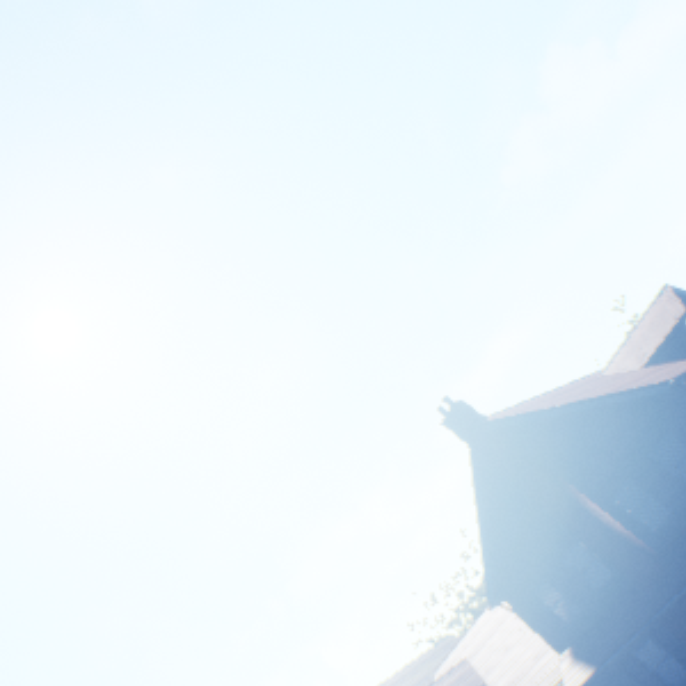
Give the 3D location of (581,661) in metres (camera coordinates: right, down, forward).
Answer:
(8.04, 11.09, 25.09)

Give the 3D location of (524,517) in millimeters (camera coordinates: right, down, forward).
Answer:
(6340, 6481, 26707)

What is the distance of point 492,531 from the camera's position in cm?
2760

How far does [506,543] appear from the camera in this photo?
2730 centimetres

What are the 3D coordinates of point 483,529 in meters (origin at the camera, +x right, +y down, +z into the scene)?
(5.05, 7.11, 27.36)

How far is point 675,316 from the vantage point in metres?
29.0

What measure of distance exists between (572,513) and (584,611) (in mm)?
3840

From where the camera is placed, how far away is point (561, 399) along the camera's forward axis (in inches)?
1053

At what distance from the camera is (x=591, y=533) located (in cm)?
2456

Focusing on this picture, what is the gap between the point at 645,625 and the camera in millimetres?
22863

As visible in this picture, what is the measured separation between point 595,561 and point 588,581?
207 cm

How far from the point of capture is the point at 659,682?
2426 cm

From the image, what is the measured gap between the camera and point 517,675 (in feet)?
95.4

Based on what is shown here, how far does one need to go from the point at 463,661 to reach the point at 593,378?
14276mm

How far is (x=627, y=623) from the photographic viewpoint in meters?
23.8
